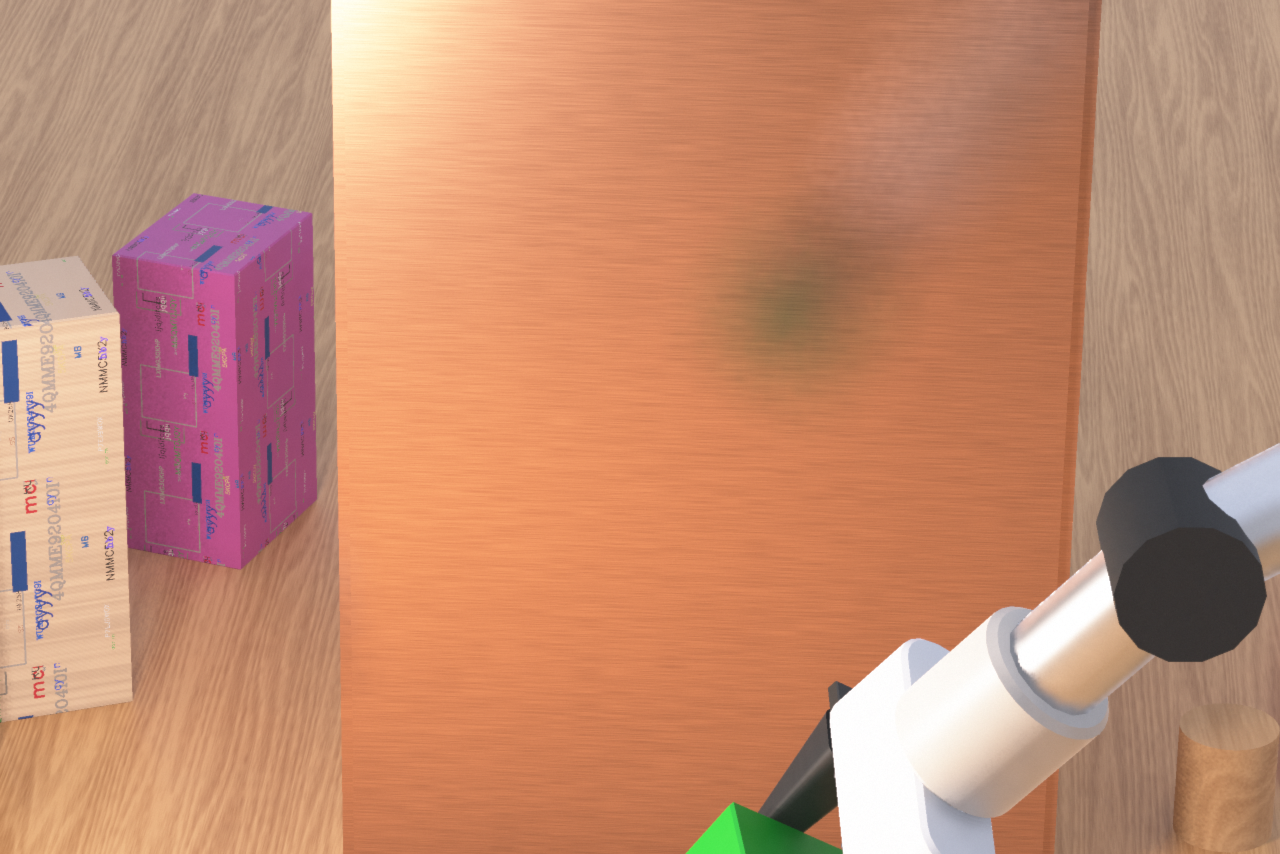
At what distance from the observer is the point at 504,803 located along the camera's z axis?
217.7 cm

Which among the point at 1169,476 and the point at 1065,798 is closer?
the point at 1169,476

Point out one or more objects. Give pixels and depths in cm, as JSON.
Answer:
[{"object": "cylinder", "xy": [1225, 777], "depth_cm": 221.4}]

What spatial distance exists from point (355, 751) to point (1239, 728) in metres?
0.41

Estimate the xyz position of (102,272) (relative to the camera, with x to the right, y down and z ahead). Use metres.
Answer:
(-0.313, -0.090, 2.832)

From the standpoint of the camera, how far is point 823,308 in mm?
2069

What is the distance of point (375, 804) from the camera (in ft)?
7.16

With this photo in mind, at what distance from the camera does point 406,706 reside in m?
2.16

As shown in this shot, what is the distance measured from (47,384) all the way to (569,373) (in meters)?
0.30

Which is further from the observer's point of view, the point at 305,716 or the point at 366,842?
the point at 305,716

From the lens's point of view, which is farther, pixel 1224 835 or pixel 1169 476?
pixel 1224 835

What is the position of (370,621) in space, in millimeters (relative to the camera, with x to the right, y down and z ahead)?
(-119, 86, 2143)

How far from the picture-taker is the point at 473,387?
6.868 feet

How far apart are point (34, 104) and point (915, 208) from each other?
3.774 feet

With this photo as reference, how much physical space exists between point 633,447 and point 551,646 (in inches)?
4.09

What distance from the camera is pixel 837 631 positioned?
6.998 ft

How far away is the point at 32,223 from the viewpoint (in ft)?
9.51

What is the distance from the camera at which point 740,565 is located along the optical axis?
2122 mm
